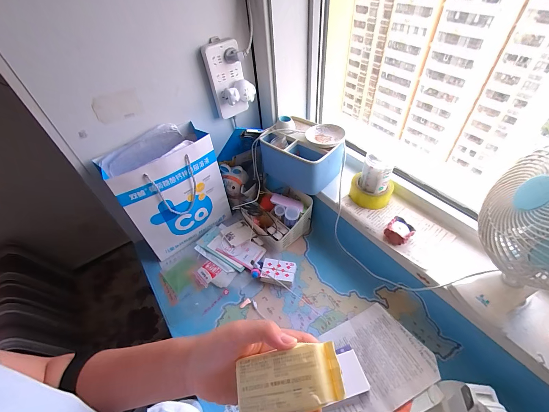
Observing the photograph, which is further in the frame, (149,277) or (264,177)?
(264,177)

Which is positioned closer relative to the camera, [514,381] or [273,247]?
[514,381]

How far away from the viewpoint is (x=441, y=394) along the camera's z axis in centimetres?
49.2

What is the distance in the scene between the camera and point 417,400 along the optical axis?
49.4 cm

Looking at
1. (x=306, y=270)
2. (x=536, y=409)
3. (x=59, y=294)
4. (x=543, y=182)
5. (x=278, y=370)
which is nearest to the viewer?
(x=278, y=370)

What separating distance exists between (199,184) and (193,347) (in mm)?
510

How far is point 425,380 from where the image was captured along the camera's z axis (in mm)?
510

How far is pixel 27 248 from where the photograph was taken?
1.308 metres

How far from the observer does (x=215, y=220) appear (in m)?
0.817

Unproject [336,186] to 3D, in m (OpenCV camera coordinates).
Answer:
(0.180, -0.056, 0.756)

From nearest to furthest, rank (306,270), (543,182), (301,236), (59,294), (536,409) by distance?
(543,182)
(536,409)
(306,270)
(301,236)
(59,294)

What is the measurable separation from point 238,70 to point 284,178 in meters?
0.301

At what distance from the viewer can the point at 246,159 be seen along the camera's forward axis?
866 millimetres

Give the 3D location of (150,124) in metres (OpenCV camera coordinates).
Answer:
(-0.303, -0.200, 0.638)

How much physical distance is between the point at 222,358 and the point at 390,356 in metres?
0.471

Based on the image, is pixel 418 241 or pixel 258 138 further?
pixel 258 138

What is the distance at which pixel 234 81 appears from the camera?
2.231ft

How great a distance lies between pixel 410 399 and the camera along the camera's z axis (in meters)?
0.498

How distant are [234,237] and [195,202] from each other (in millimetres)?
156

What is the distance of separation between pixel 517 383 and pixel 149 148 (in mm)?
928

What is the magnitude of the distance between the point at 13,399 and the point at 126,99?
0.568 meters

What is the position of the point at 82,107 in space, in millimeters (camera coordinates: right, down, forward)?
(-415, -213, 563)

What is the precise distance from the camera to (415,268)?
0.560 m
